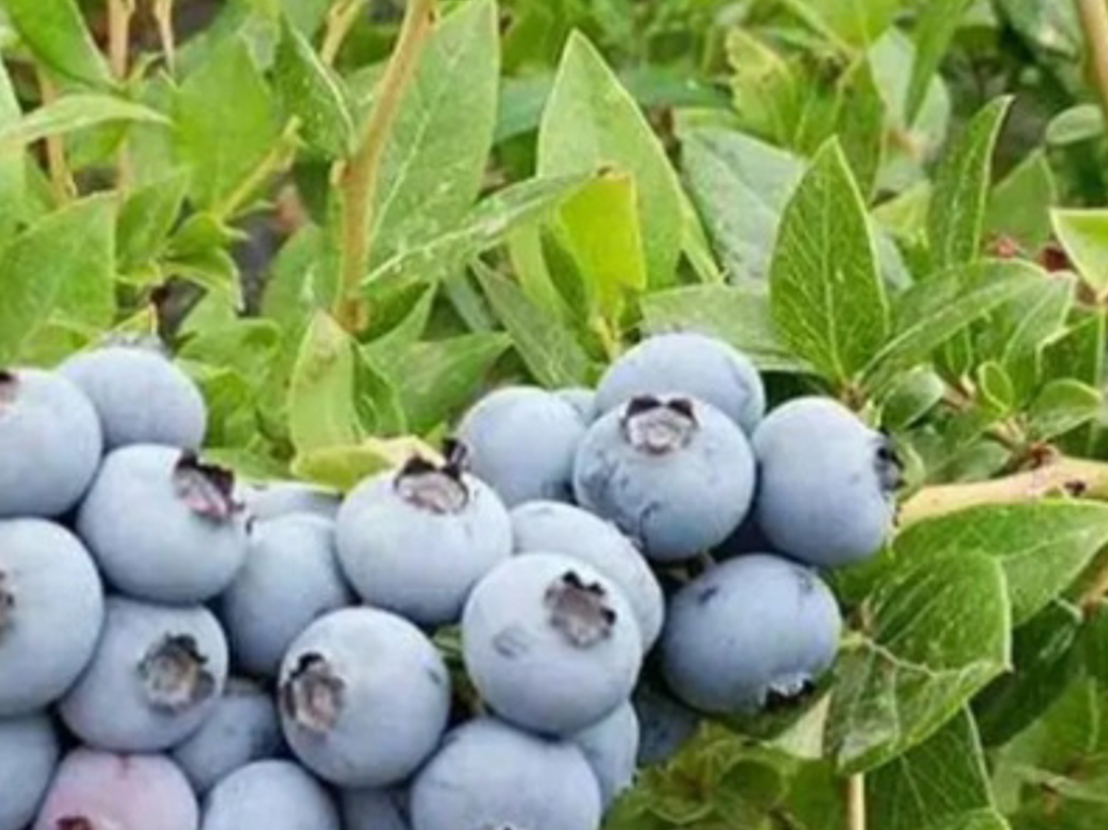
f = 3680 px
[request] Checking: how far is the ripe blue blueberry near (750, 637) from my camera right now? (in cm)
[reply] 32.4 cm
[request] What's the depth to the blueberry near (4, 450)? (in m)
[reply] 0.307 m
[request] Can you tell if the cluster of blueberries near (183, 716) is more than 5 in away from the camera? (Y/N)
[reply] Y
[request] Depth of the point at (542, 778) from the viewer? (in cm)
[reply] 31.2 cm
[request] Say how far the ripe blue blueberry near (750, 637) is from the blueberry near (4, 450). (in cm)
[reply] 6.9 cm
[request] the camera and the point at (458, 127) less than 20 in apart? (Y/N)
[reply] Y
